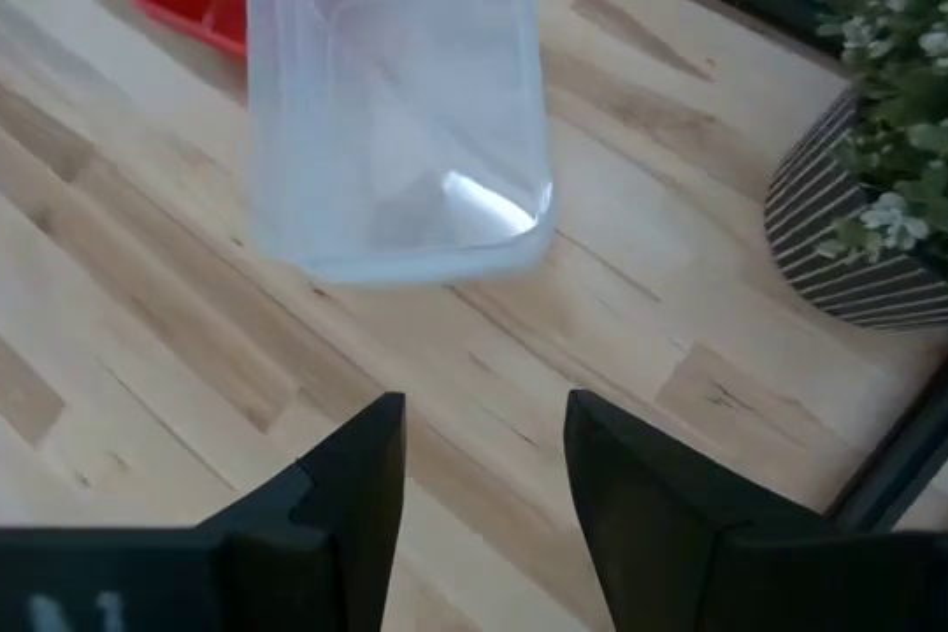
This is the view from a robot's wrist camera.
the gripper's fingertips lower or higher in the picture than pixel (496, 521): Higher
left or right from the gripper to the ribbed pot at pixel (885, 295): Right
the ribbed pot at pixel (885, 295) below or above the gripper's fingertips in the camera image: Above
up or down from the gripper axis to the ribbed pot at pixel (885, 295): Down
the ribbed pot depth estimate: 254 mm
